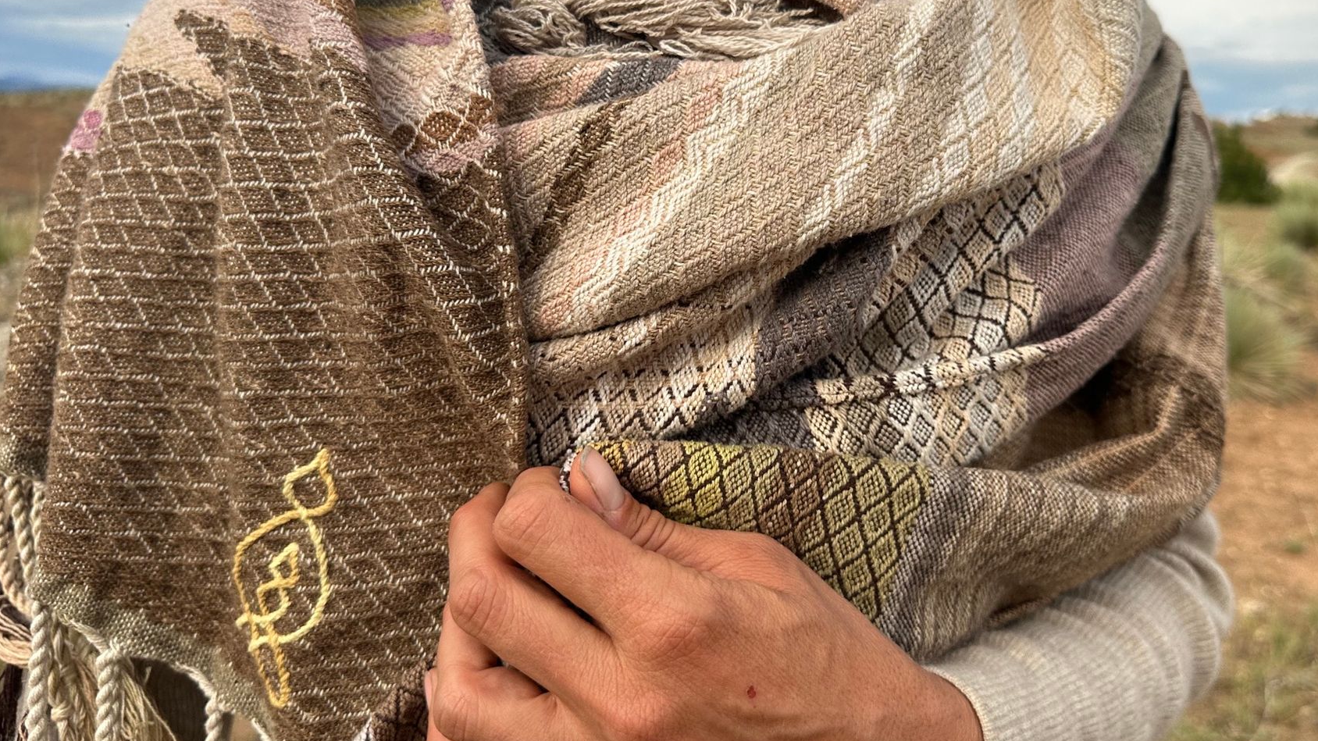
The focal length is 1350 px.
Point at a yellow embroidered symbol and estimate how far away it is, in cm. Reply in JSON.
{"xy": [284, 576], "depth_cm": 43.9}
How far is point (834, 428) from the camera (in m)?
0.445
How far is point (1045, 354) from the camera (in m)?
0.472
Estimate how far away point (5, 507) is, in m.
0.472
